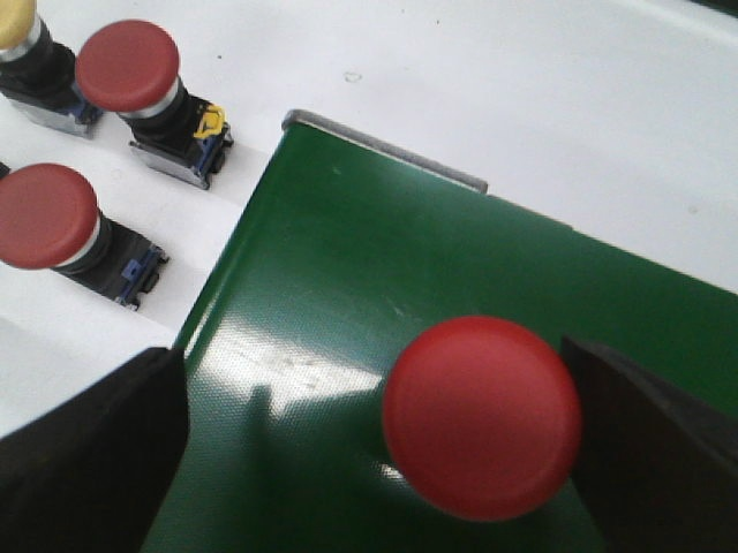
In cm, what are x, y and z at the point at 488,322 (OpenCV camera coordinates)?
(2.3, 1.4, 10.9)

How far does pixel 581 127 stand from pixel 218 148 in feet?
0.593

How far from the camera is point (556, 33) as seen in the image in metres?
0.305

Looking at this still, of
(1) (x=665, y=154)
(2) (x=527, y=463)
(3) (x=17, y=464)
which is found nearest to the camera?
(3) (x=17, y=464)

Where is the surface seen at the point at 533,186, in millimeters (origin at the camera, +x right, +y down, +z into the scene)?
(80, -32, 279)

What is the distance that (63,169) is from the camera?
19.8 cm

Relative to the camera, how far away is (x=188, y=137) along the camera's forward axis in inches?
9.56

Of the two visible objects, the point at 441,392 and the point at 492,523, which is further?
the point at 492,523

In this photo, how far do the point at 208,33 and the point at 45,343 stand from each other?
0.173m

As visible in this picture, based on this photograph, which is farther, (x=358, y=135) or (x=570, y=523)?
(x=358, y=135)

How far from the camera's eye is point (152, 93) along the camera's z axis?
0.207 meters

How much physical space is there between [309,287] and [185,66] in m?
0.167

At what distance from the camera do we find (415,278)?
19.4 centimetres

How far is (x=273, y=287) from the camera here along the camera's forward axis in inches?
7.60

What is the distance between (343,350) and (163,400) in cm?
9.3

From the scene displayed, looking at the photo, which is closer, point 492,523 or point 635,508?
point 635,508

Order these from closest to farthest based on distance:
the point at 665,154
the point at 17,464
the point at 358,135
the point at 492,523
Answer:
the point at 17,464
the point at 492,523
the point at 358,135
the point at 665,154

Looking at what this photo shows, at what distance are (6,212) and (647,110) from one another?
0.289m

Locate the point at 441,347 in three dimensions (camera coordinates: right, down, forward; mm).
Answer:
(13, 18, 105)

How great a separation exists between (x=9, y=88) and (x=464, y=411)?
0.254 meters

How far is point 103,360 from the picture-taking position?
0.819ft

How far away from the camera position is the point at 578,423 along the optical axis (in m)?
0.102

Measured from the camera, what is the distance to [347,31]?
30.4 cm
